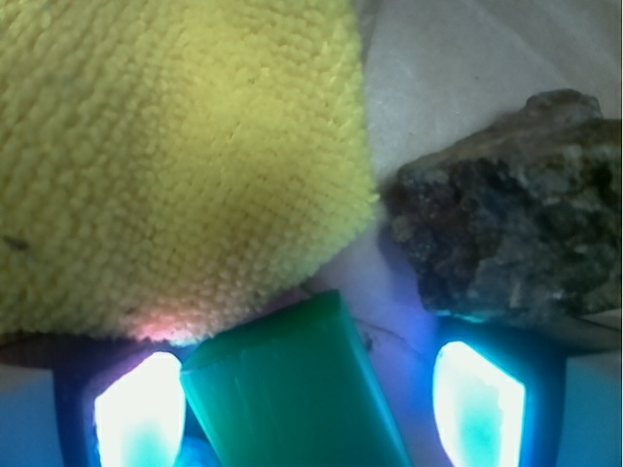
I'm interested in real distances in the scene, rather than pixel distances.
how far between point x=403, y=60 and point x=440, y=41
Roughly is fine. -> 1 centimeter
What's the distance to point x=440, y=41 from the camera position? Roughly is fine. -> 7 centimeters
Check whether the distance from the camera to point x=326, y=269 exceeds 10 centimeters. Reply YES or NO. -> NO
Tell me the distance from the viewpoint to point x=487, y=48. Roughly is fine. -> 6 centimeters
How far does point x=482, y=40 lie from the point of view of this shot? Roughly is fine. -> 6 centimeters
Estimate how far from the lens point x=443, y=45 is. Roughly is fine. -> 7 centimeters
